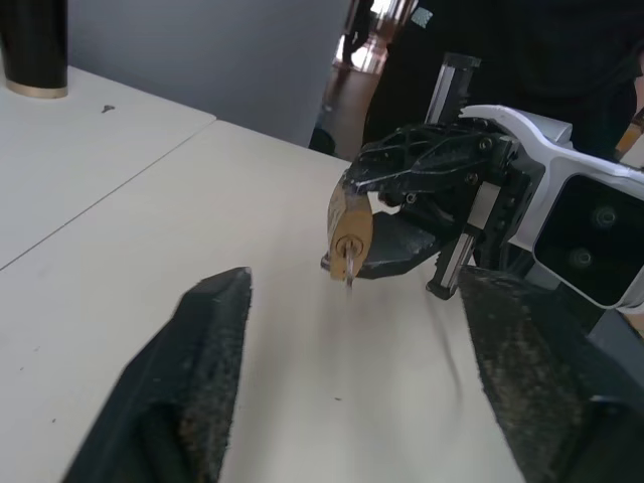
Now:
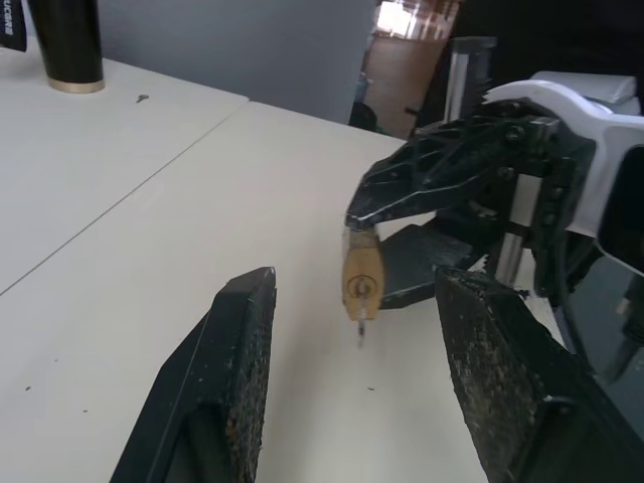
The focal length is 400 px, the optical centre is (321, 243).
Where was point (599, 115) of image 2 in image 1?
[549, 145]
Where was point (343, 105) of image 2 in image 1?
[304, 129]
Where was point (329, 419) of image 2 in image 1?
[299, 423]
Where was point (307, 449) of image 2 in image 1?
[277, 452]
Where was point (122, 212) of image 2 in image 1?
[87, 219]
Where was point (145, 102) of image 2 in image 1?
[110, 112]
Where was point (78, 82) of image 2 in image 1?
[40, 86]
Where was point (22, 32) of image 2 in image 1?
out of view
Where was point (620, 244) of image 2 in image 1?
moved
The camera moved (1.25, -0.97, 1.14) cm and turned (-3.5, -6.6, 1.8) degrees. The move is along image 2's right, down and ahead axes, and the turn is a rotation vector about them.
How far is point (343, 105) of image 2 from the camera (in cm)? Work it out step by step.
In image 1: (304, 129)
Lens distortion: small
With the camera's turn undone = (304, 129) rotated by (3.5, 6.6, -1.8) degrees = (346, 102)
Shift in x = 346 - 343 = 3 px, too small to triangulate
Depth ≈ 83.1 cm
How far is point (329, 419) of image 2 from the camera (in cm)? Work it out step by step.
In image 1: (299, 423)
Lens distortion: small
With the camera's turn undone = (299, 423) rotated by (3.5, 6.6, -1.8) degrees = (350, 394)
Shift in y = 394 - 419 = -25 px
Pixels from centre = 394 - 243 = 151 px
Depth = (focal length * move down - pixels from centre * move ahead) / shift = (400 * (-0.97) - 151 * 1.14) / (-25) = (-388 - 172.14) / (-25) = -560.14 / (-25) = 22.4 cm
